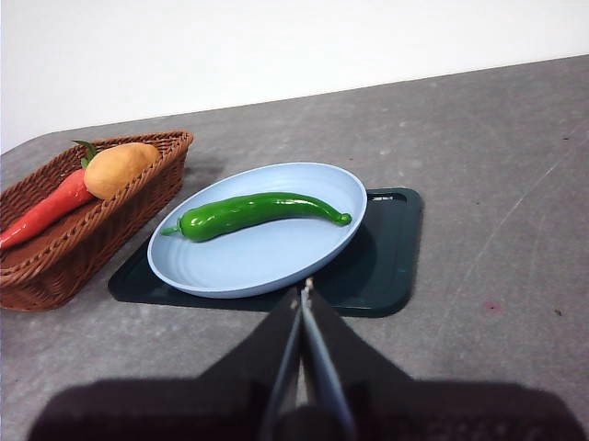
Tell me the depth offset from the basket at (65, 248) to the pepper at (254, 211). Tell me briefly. Around 54 mm deeper.
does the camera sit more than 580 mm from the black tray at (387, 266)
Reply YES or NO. NO
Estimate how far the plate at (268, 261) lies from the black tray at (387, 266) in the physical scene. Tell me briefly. I'd say 101 mm.
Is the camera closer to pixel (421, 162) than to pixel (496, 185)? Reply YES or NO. NO
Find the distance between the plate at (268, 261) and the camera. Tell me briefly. I'd estimate 353 mm.
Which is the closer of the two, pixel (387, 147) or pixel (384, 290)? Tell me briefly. It's pixel (384, 290).
